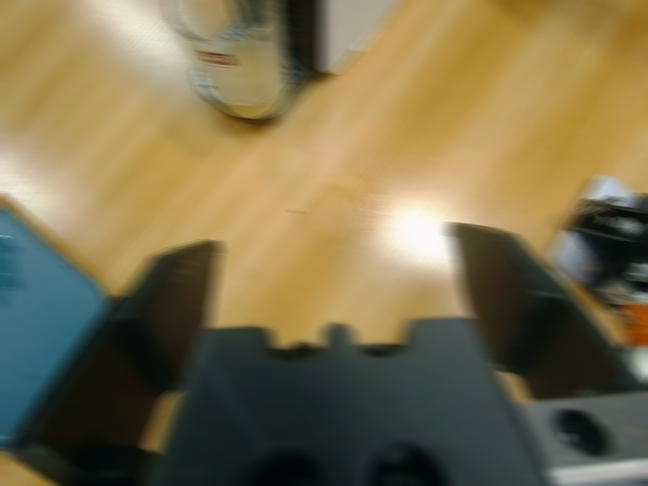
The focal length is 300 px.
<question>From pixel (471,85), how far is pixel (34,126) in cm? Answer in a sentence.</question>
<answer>That's roughly 43.1 centimeters.</answer>
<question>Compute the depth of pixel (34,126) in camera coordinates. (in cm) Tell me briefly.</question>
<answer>Approximately 27.8 centimeters.</answer>
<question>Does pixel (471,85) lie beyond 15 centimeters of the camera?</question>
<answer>Yes</answer>
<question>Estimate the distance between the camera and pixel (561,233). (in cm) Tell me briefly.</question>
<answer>29.2 centimeters from the camera.</answer>
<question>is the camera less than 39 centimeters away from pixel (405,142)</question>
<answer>Yes</answer>
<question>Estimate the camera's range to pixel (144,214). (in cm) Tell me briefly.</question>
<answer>27.5 centimeters or so.</answer>
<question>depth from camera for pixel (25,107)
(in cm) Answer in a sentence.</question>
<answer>It's 28.0 centimeters away.</answer>
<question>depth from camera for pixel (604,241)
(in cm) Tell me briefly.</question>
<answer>Roughly 26.7 centimeters.</answer>
